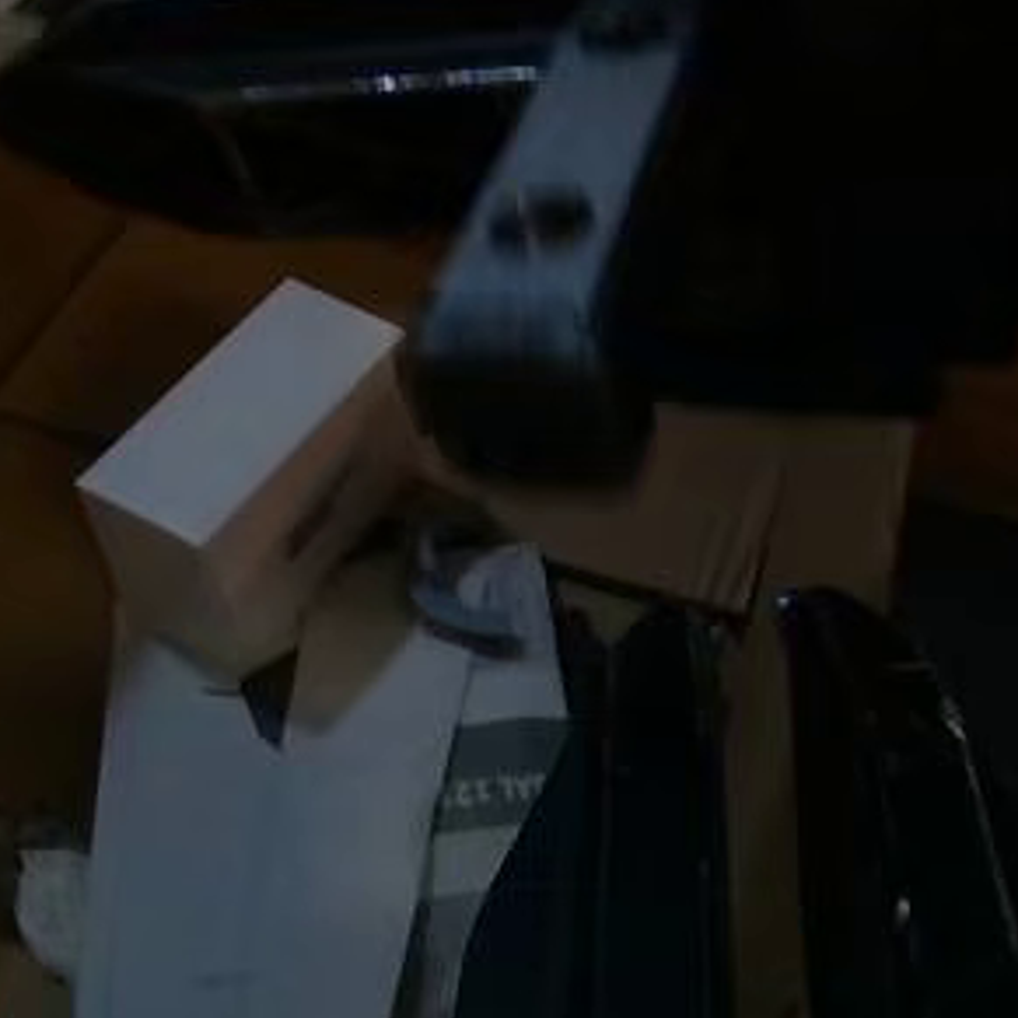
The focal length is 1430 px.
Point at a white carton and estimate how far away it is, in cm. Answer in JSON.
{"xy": [267, 460], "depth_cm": 39.8}
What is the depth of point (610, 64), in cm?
9.6
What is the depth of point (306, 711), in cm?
42.1
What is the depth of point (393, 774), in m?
0.409
